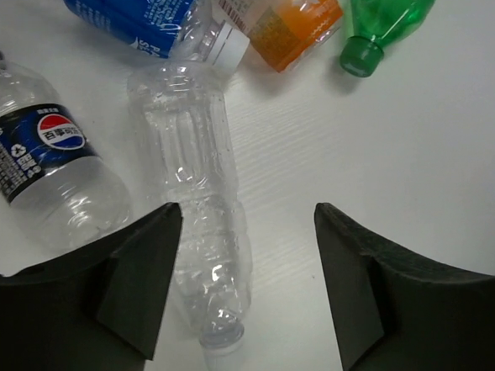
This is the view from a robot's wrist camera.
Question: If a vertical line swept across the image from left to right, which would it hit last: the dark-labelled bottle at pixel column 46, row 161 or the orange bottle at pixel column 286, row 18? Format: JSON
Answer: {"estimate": "the orange bottle"}

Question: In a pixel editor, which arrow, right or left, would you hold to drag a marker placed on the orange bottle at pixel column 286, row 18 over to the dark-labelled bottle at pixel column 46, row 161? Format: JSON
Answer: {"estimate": "left"}

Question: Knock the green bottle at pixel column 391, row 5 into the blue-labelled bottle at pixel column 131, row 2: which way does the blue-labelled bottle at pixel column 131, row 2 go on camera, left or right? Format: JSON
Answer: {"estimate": "left"}

